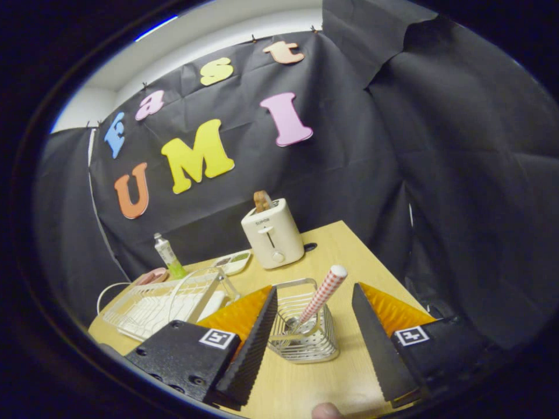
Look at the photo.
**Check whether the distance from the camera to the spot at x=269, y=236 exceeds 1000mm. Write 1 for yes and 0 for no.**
0

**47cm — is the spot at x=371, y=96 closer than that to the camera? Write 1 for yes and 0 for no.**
0

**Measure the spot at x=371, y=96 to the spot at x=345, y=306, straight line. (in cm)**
97.5cm

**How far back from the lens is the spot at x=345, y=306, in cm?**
24.2cm

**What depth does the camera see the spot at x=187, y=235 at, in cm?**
84.3cm

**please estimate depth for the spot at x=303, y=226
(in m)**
0.821m

